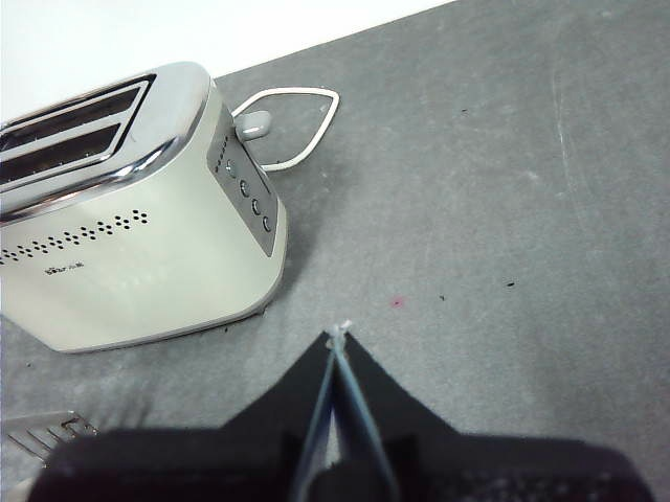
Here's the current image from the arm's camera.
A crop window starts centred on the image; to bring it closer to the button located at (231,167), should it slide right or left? Left
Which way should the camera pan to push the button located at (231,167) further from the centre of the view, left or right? Right
